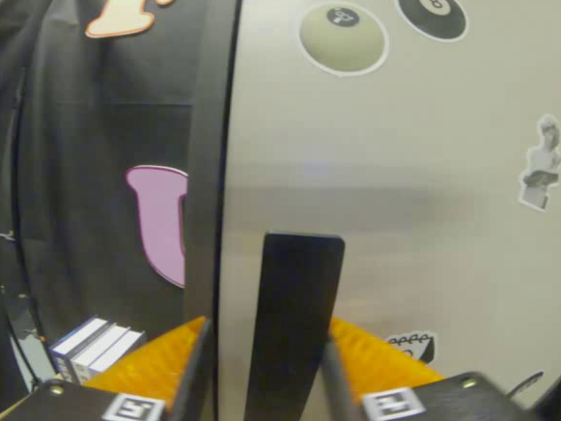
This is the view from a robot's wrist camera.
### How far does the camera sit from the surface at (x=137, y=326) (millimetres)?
629mm

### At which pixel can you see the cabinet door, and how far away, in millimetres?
(x=431, y=202), 144mm

